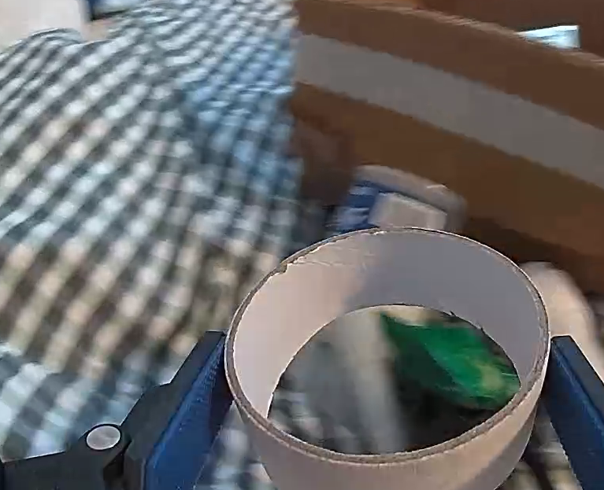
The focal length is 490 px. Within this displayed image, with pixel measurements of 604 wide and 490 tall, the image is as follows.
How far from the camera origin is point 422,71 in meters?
0.21

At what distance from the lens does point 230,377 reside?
100 mm

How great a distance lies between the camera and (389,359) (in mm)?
199

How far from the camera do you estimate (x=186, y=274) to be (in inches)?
9.68

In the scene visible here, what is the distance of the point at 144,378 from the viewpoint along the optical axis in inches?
8.78

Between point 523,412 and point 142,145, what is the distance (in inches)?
10.27

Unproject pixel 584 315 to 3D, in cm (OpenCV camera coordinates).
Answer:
(14.8, 4.0, 22.5)

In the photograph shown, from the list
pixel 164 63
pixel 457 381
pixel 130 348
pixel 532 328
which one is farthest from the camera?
pixel 164 63

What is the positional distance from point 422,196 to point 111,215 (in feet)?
0.52

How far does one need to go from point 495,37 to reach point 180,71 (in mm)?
248

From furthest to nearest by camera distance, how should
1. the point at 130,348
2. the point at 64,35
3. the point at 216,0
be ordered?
the point at 216,0, the point at 64,35, the point at 130,348

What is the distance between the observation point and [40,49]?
0.916 feet

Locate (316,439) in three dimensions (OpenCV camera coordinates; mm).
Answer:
(4, 90, 213)

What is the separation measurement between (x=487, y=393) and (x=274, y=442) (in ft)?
0.37

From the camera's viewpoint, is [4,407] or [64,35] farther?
[64,35]

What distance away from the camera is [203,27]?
1.409 ft

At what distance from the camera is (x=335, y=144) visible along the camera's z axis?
10.40 inches

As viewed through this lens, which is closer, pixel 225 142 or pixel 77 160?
pixel 77 160

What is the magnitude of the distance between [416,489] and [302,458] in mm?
22

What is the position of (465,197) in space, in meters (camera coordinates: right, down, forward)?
(0.087, -0.025, 0.248)

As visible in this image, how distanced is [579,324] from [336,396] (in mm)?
130

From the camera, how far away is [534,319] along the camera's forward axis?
105mm

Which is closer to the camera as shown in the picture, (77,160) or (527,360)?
(527,360)
